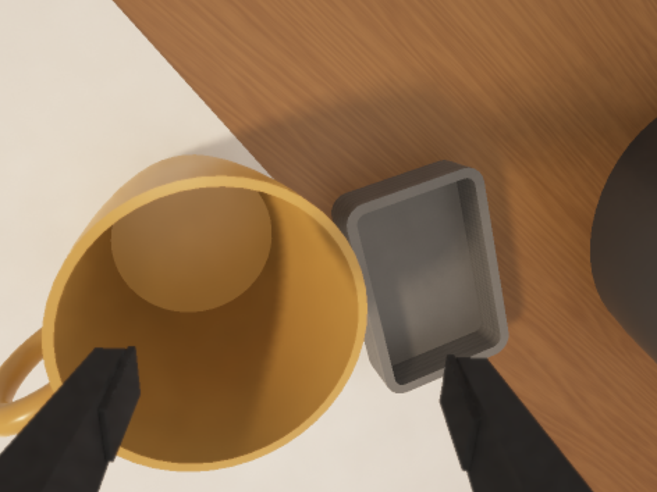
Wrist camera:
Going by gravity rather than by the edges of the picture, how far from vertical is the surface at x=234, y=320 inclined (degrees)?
7
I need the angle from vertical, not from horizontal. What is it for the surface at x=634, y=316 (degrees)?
13
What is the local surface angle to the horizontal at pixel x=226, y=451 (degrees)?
88
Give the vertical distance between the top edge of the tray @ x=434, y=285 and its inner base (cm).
1.7
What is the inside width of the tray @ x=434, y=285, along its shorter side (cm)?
6.1
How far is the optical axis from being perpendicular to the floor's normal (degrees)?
64
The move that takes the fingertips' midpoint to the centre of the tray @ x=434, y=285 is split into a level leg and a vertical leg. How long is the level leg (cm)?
10.9
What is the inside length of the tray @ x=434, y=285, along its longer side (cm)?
9.4
